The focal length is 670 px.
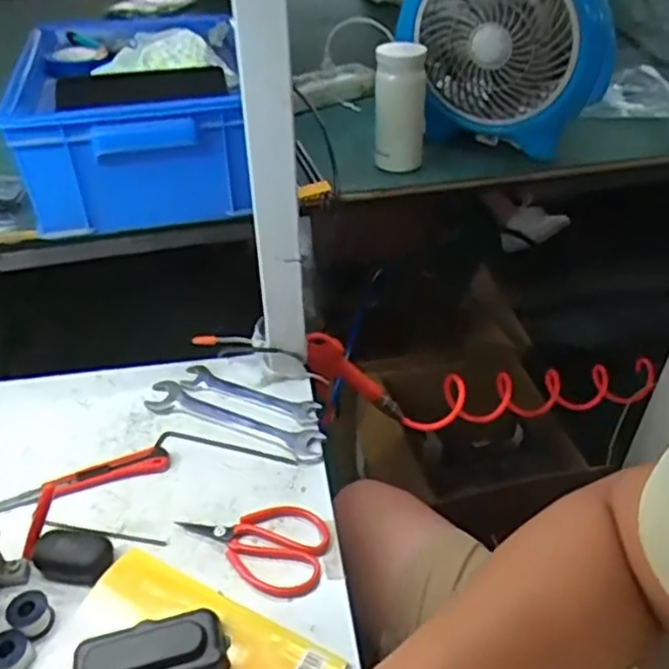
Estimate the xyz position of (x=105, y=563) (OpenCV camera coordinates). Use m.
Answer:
(-0.187, 0.187, 0.550)

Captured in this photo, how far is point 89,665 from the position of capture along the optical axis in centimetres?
46.8

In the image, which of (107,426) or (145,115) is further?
(107,426)

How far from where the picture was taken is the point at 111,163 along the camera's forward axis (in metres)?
0.642

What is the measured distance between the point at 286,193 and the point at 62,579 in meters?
0.369

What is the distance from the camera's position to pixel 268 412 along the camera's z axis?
2.255 feet

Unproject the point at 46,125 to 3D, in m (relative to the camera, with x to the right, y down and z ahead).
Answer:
(-0.258, -0.187, 0.603)

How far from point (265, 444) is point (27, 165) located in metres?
0.344

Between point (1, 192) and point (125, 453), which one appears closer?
point (125, 453)

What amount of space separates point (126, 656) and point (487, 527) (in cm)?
68.2

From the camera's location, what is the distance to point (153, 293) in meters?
1.772

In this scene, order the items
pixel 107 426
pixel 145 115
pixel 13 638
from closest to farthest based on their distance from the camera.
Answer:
pixel 13 638 < pixel 145 115 < pixel 107 426

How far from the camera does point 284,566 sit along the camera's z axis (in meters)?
0.555

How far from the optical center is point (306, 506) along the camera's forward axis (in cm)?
60.1

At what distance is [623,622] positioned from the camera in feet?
1.159

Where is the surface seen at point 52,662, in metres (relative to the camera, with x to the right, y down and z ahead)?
(-0.210, 0.244, 0.501)

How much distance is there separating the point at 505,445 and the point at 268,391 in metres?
0.713

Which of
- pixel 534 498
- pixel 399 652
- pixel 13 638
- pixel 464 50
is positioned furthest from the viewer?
pixel 534 498

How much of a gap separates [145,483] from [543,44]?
0.627 metres

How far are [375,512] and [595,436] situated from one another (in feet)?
1.755

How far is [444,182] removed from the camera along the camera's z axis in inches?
30.90

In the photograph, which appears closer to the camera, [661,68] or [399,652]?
[399,652]

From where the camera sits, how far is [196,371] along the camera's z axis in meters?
0.730
